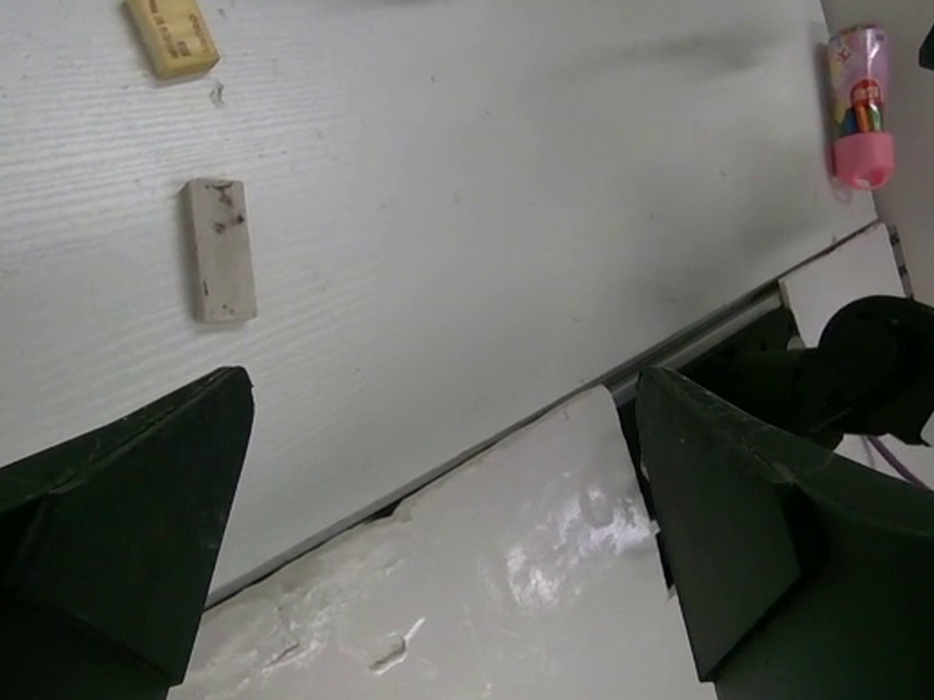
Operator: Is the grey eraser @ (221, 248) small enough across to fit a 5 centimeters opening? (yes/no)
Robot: Yes.
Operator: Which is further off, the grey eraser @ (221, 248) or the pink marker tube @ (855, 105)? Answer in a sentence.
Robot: For the grey eraser @ (221, 248) versus the pink marker tube @ (855, 105), the deeper object is the pink marker tube.
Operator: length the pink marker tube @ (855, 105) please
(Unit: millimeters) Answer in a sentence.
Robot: At full length, the pink marker tube @ (855, 105) measures close to 134 millimeters.
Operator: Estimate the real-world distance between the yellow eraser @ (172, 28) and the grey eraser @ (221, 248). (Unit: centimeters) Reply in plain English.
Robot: Straight-line distance, the yellow eraser @ (172, 28) to the grey eraser @ (221, 248): 8.5 centimeters.
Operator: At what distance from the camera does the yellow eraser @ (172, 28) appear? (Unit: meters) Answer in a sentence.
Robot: Relative to the camera, the yellow eraser @ (172, 28) sits at a depth of 0.263 meters.
